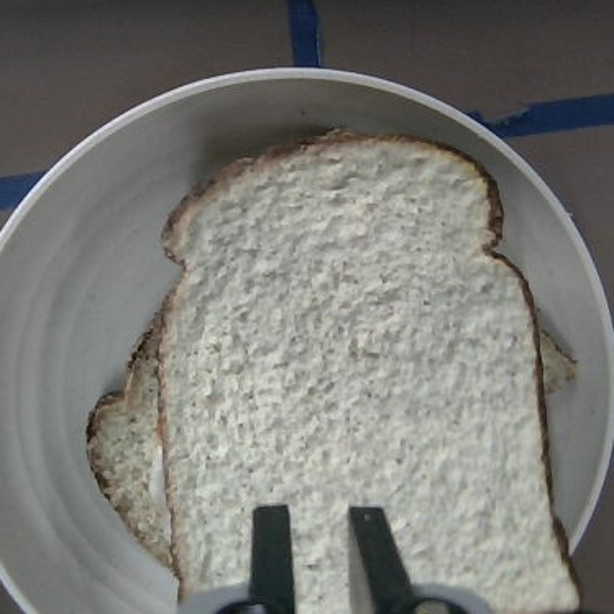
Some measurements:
- how far left or right do the fingers have to go to be in line with the bread seen at (x=348, y=360)
Measure in mm. Roughly is fine. Positive means right.
= 12
- What's the approach distance from the fingertips to the bread seen at (x=348, y=360) in mm? Roughly is fine.
= 52
